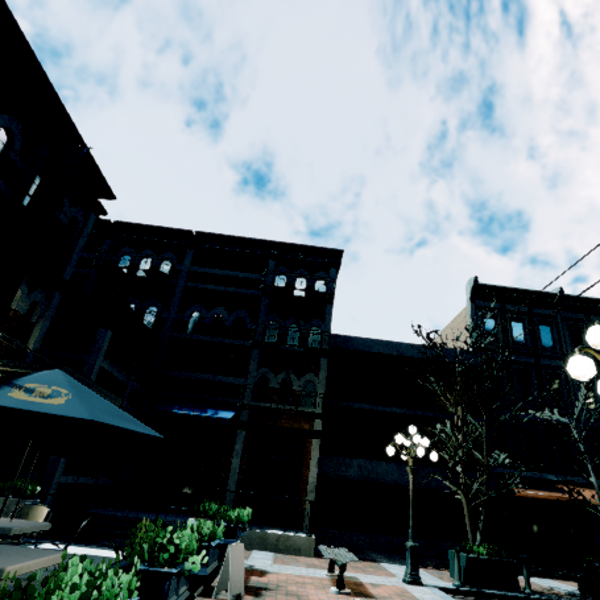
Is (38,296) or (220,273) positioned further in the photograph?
(220,273)

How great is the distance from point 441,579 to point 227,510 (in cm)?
730

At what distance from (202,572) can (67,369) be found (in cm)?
452

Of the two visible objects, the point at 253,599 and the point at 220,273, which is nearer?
the point at 253,599

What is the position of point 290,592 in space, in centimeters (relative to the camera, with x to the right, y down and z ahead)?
(-14, 556, 860)

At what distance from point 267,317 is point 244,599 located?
1267 centimetres

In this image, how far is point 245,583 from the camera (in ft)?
29.5

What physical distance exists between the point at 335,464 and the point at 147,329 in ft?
32.7

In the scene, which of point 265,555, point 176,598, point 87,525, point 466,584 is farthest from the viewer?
point 87,525

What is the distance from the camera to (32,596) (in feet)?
6.34

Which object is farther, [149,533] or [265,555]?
[265,555]

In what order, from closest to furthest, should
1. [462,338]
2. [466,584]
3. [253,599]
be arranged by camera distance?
1. [253,599]
2. [466,584]
3. [462,338]

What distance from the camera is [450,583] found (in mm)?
11622

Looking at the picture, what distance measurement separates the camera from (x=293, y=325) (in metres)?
19.7

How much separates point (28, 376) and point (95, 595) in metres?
3.15

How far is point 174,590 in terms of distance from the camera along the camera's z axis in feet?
12.4

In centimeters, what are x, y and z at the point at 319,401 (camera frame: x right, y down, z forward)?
(88, 416, 1800)

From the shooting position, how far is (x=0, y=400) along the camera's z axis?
12.6 ft

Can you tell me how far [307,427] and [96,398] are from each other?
45.3ft

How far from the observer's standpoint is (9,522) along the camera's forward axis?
6.83 metres

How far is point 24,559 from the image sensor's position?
4.32 metres

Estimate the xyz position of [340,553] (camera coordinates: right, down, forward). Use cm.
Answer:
(100, 589, 1040)

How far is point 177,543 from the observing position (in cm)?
366
